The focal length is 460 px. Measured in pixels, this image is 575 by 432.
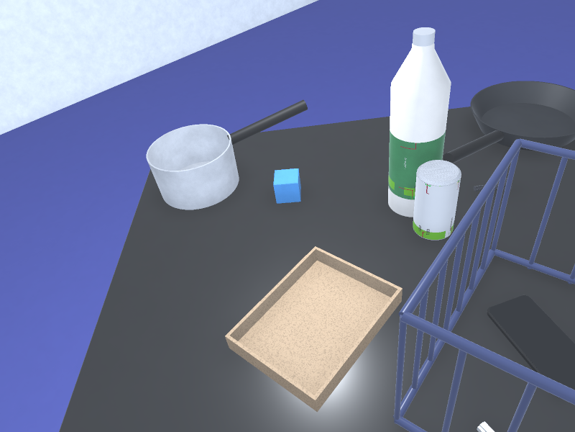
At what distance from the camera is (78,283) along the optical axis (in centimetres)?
205.2

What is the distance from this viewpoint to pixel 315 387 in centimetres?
59.7

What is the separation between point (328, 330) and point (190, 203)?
0.396 meters

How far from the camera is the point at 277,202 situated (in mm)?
893

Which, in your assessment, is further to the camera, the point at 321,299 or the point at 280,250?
the point at 280,250

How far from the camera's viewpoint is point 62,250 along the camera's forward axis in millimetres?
2233

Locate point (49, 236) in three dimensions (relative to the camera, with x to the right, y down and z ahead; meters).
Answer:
(-1.201, 0.104, 2.329)

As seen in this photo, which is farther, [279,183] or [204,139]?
[204,139]

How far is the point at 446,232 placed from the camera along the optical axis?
0.759 m

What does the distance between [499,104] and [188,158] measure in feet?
2.349

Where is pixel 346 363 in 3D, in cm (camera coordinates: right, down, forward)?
(7.6, 19.1, 59.5)

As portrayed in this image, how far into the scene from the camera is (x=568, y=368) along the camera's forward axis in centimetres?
56.9

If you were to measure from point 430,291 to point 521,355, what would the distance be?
0.147 metres

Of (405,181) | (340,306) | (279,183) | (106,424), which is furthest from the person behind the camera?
(279,183)

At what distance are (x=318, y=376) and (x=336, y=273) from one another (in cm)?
17.9

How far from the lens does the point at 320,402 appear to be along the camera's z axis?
0.574 meters

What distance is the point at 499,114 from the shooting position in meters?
1.028

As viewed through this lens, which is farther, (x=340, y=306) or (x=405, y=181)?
(x=405, y=181)

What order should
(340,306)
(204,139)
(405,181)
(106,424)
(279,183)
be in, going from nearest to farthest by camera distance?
(106,424), (340,306), (405,181), (279,183), (204,139)

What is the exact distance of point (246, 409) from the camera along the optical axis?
0.589 meters

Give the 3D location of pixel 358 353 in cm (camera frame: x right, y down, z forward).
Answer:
(9.5, 18.5, 61.8)

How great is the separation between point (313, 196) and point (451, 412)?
1.663ft

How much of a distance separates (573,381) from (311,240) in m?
0.425
